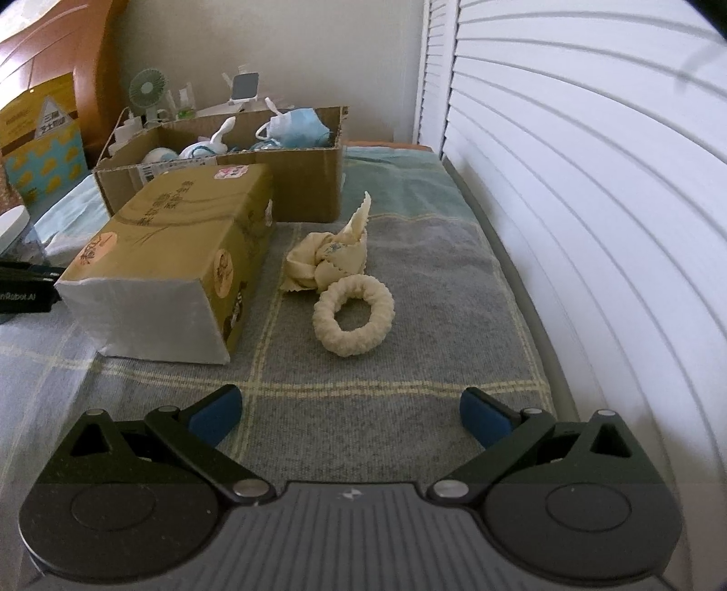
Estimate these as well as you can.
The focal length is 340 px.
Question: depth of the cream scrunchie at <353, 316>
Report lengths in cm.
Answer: Around 18.4 cm.

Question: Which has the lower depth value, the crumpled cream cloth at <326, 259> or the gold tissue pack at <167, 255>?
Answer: The gold tissue pack, I think.

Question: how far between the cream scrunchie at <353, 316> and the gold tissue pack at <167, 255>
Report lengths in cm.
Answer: 10.1 cm or so.

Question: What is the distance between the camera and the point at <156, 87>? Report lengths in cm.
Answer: I'd estimate 57.1 cm.

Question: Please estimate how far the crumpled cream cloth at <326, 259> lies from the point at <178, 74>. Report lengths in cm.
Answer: Looks like 99.5 cm.

